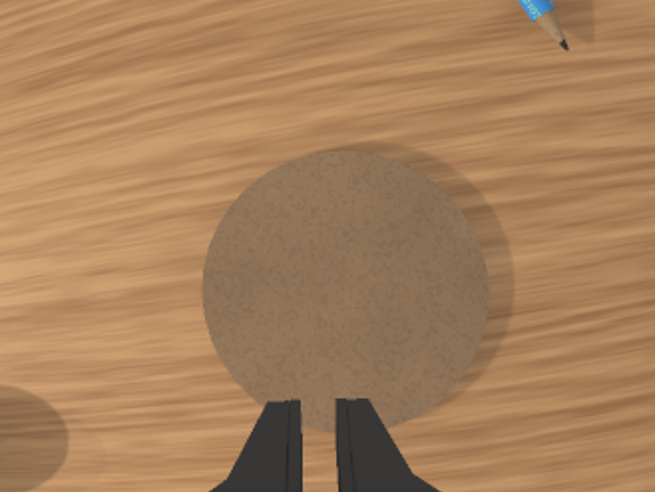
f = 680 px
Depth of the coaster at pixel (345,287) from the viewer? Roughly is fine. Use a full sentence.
The distance from the camera to the coaster at pixel (345,287) is 20 cm.

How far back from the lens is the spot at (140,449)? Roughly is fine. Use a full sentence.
By my estimate, the spot at (140,449) is 22 cm from the camera.

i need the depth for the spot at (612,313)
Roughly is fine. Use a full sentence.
Looking through the camera, the spot at (612,313) is about 19 cm away.

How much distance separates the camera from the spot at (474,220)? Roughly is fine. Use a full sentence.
From the lens, the spot at (474,220) is about 19 cm away.

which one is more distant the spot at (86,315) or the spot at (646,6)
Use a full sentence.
Depth comparison of the spot at (86,315) and the spot at (646,6): the farther is the spot at (86,315).

